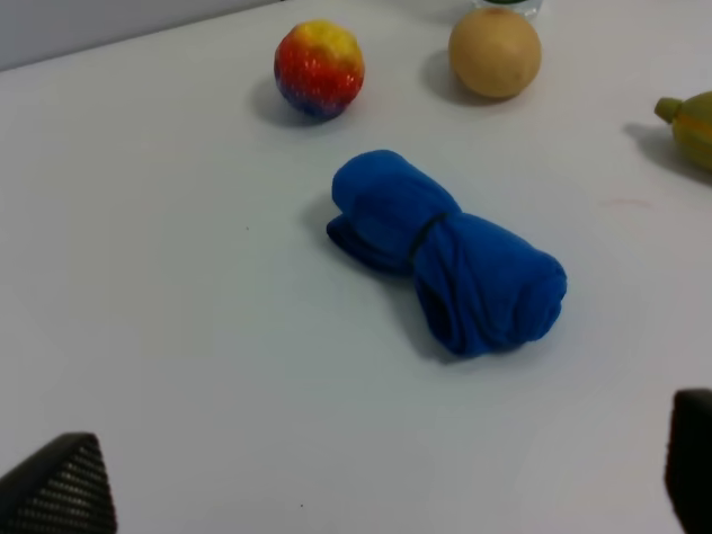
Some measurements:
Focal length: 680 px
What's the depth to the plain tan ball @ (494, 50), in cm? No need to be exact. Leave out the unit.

51

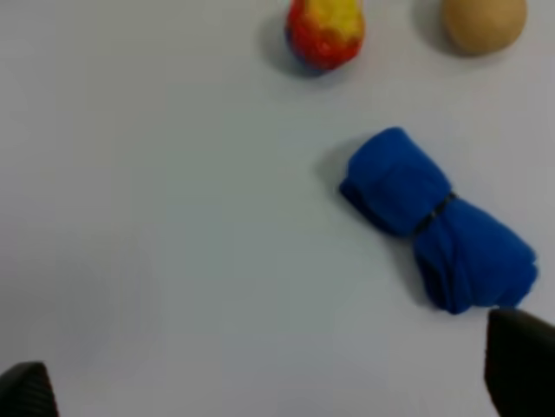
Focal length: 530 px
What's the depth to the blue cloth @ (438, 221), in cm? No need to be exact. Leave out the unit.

40

